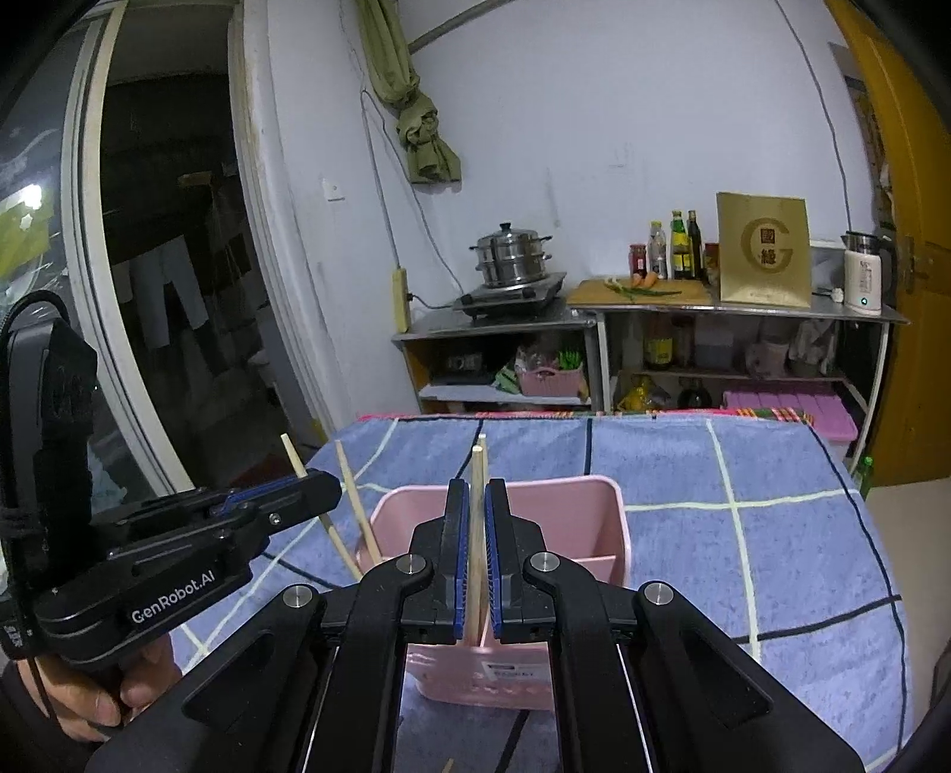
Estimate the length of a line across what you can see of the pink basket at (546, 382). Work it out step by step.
True size: about 21.0 cm
Edge pixels: (519, 382), (581, 382)
Apparent size = 581 - 519 = 62 px
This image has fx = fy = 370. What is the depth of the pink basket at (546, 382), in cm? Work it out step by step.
Distance = focal length * true size / apparent size = 370 * 21.0 / 62 = 125.3 cm
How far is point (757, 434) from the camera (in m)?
0.366
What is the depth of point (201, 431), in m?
2.481
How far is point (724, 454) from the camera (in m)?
0.361
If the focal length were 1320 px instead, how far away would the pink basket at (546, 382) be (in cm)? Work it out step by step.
Distance = focal length * true size / apparent size = 1320 * 21.0 / 62 = 447.1 cm
